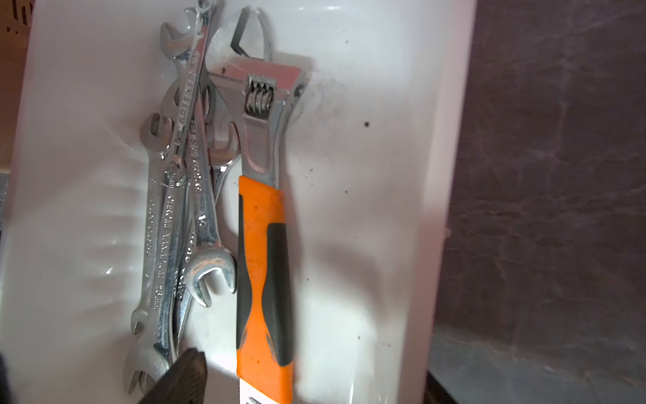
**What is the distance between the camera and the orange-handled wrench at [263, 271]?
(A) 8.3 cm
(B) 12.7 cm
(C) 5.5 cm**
B

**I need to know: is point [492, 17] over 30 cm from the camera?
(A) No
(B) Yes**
A

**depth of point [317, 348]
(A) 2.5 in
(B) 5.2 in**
B

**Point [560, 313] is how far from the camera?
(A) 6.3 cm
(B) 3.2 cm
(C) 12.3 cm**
C

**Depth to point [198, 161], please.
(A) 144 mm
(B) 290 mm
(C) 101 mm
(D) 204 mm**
A

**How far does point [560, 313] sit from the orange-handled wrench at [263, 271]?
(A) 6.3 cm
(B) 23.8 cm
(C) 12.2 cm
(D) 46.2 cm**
C

